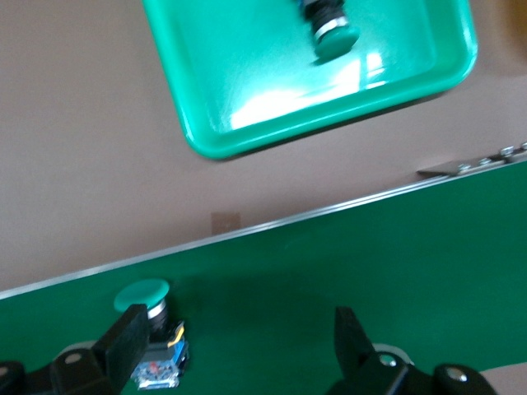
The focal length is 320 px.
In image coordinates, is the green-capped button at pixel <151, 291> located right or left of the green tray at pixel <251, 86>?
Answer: left
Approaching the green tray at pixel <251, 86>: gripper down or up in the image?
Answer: up
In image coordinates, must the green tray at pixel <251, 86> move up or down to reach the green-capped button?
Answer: down
